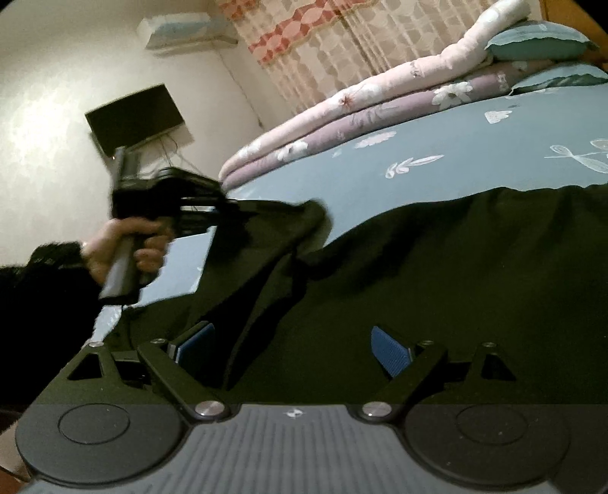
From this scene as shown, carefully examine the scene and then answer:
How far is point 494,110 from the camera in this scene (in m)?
0.499

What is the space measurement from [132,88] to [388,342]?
8.416 ft

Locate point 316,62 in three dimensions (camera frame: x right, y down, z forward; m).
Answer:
(0.214, -1.895, 2.230)

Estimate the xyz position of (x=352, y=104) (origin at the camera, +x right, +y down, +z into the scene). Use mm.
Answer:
(235, -629, 1007)

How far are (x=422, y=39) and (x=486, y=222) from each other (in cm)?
240.8

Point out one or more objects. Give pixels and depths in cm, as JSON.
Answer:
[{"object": "black long-sleeved garment", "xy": [436, 288], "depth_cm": 18.0}, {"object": "patterned curtain", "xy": [342, 41], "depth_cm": 195.1}]

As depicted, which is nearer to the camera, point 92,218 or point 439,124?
point 439,124

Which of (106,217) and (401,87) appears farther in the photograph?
(106,217)

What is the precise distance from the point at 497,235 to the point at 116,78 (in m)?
2.609

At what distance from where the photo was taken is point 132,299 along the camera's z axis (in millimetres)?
240

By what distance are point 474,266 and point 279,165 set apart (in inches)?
50.16

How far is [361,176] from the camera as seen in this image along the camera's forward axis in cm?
52.6

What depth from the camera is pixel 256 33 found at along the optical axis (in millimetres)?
2245

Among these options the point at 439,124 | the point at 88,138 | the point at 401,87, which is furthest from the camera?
the point at 88,138

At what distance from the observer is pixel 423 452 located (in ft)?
0.130

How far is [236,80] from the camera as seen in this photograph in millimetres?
2534

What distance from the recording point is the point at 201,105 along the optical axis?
221.7cm

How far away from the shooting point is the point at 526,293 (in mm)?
124
